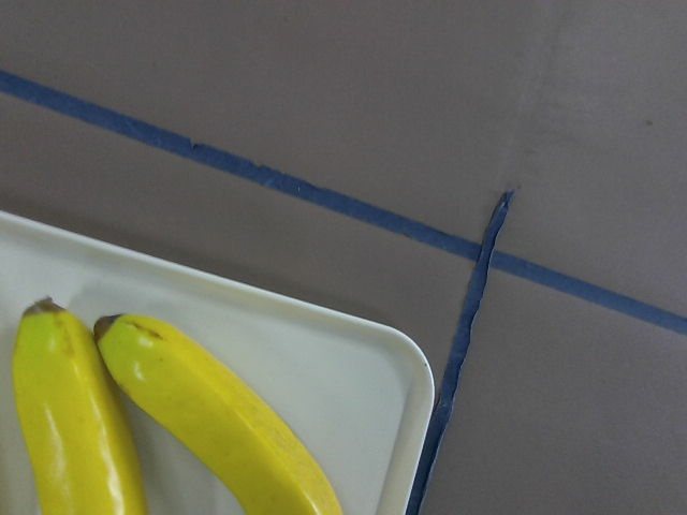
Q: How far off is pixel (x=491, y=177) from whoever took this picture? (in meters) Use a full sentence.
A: The range from the camera to pixel (x=491, y=177) is 0.280 meters.
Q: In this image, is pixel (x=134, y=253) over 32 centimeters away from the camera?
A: No
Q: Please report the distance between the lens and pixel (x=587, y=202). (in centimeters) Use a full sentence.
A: Along the camera's viewing axis, pixel (x=587, y=202) is 29.1 centimeters out.
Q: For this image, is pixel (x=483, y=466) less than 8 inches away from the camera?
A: No
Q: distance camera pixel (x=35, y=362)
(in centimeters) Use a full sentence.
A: Seen from the camera, pixel (x=35, y=362) lies at a depth of 19.8 centimeters.
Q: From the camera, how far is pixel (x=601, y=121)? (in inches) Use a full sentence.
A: From the lens, pixel (x=601, y=121) is about 11.6 inches away.
